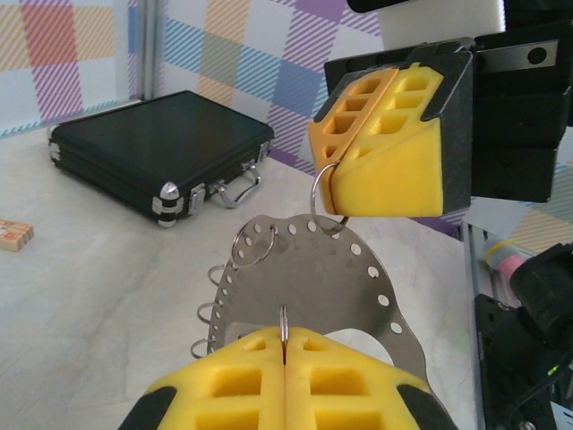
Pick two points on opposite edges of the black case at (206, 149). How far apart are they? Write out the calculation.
Real size ≈ 30.8 cm
Edge pixels: (89, 181), (273, 132)
Size in the image = √((273 − 89)² + (181 − 132)²) = 190 px
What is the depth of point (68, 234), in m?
0.403
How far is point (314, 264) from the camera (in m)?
0.121
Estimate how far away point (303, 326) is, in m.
0.126
